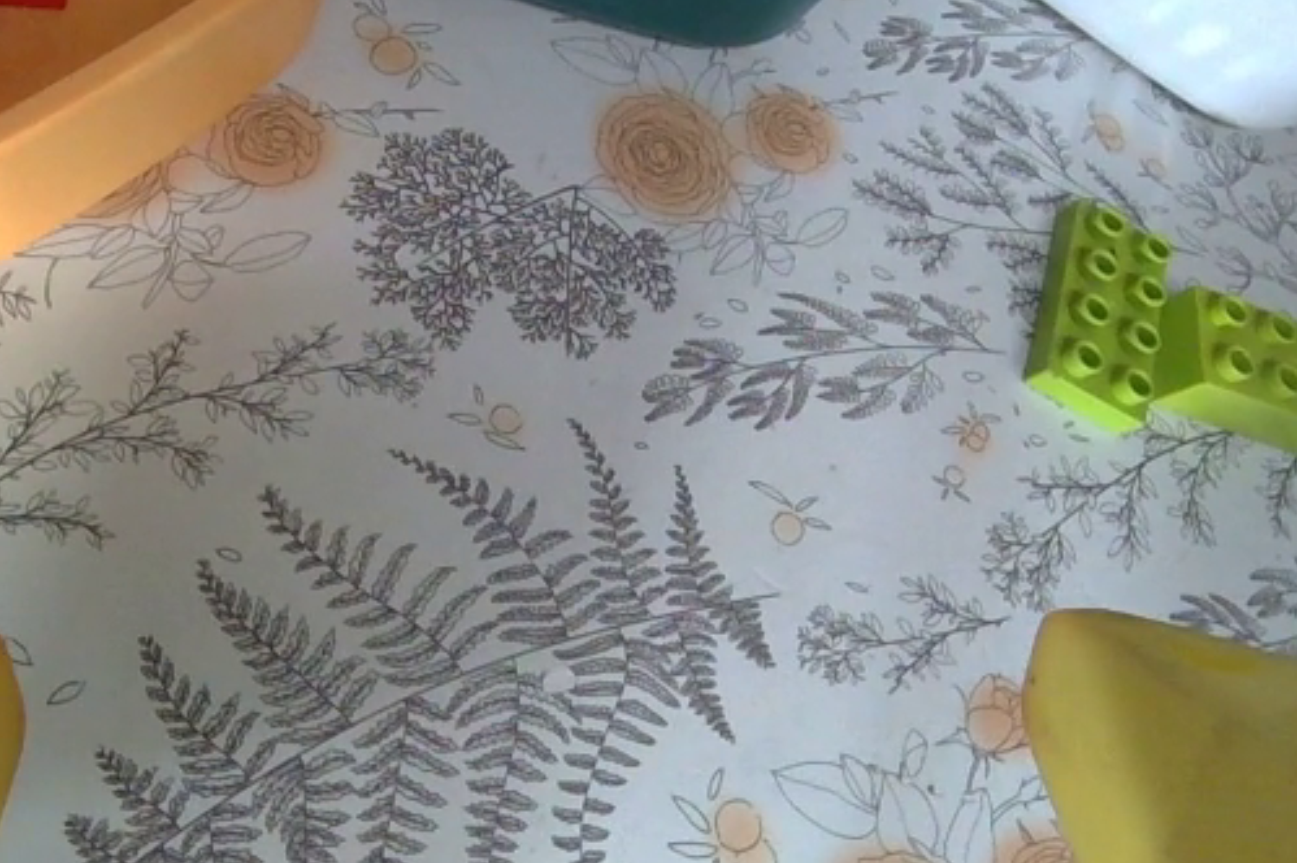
please estimate depth for the green brick at pixel column 1095, row 347
I need it in centimetres. Number only.
27.1

Set the gripper width for the green brick at pixel column 1095, row 347: how wide is it, in centimetres? Number only.
3.1

